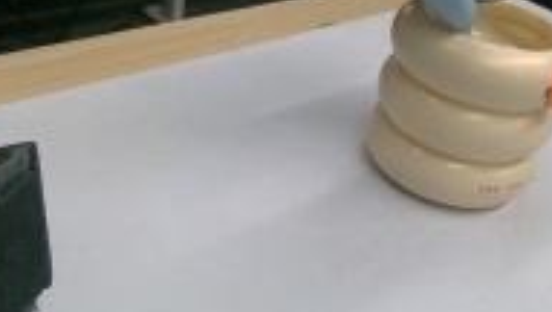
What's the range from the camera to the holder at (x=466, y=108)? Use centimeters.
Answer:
32.1 centimeters
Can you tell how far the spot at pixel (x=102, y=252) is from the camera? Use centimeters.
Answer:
29.3 centimeters
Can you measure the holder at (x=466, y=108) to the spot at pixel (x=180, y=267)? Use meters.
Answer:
0.164 meters
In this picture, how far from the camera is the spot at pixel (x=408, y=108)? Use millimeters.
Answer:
337 millimeters
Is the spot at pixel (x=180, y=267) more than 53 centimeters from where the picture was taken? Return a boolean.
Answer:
false
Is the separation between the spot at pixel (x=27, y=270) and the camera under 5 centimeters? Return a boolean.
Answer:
false
